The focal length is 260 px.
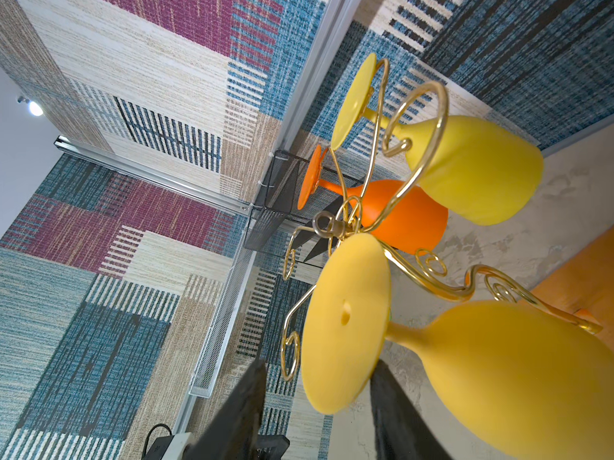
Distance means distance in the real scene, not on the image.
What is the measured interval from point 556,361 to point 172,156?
31.14 inches

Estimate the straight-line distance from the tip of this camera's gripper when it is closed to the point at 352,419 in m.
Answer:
0.685

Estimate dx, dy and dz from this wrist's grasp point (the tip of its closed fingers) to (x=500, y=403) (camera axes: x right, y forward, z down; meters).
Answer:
(0.090, 0.026, 0.028)

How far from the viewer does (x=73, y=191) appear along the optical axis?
0.745 metres

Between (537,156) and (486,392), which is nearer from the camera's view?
(486,392)

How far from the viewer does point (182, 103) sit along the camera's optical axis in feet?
1.693

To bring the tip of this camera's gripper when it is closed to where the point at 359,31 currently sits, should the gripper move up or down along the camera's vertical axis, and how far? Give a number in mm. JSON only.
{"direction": "up", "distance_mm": 297}

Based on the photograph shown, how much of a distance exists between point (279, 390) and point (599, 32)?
0.926 metres

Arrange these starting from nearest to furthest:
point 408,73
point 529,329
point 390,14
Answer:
point 529,329 → point 390,14 → point 408,73

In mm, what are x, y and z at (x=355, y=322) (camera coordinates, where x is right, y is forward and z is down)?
(21, 109, 36)

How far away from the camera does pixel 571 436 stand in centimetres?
11.4

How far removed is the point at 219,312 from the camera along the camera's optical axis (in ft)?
2.312

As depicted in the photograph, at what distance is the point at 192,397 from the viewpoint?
2.249 ft

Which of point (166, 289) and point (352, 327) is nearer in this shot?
point (352, 327)

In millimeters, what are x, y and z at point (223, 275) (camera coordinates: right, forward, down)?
(-256, 822, 131)

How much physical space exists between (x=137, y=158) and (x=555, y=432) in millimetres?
923

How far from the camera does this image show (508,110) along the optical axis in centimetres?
38.0

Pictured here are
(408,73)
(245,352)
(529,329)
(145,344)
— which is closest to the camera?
(529,329)

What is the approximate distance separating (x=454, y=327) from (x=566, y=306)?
0.278 metres

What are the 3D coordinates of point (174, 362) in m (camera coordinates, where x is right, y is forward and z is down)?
(-0.355, 0.716, 0.332)

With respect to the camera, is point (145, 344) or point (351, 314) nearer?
point (351, 314)

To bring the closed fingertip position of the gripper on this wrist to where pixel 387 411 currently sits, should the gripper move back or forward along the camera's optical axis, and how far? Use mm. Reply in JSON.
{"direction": "back", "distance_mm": 23}

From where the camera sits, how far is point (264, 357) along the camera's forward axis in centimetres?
79.4

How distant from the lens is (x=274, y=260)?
2.908 feet

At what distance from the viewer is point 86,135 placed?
2.302 feet

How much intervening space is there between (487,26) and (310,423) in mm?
935

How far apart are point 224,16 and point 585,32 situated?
441 mm
